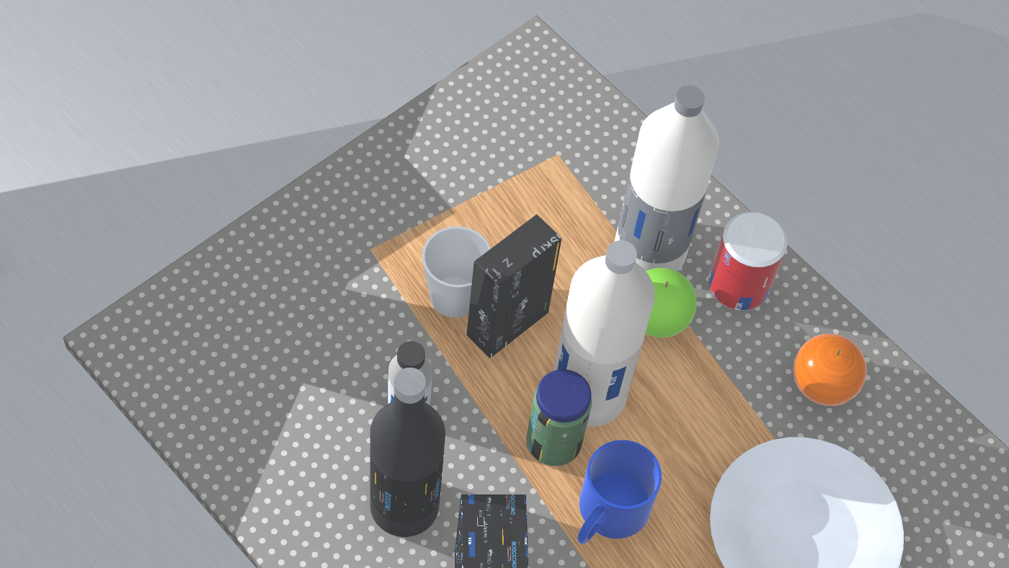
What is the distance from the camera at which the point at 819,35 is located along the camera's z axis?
11.140 feet

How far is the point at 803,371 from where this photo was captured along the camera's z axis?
79.52 inches

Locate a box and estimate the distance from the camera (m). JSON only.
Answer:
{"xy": [512, 285], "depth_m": 1.946}

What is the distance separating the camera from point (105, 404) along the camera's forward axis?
292.0 centimetres

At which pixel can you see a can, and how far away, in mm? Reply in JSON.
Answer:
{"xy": [747, 260], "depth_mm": 2023}

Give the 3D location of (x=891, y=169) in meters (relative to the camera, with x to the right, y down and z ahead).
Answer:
(0.703, -0.209, 3.254)

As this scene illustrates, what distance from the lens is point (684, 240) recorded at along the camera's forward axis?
206.8 cm

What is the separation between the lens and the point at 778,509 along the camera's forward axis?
198.9cm

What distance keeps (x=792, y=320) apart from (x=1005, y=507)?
321mm

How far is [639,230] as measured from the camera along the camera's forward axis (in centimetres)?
204.8

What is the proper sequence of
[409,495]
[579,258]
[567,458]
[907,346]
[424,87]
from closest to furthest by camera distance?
[409,495], [567,458], [579,258], [907,346], [424,87]

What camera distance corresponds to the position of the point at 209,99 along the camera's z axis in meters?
3.23

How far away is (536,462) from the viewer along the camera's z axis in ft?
6.57

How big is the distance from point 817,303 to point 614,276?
428 millimetres

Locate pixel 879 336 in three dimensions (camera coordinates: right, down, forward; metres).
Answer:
(0.442, 0.062, 2.112)

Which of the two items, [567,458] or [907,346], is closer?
[567,458]

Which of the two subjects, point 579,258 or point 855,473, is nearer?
point 855,473

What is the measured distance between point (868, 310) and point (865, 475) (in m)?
1.14

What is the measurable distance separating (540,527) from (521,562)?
19.4cm
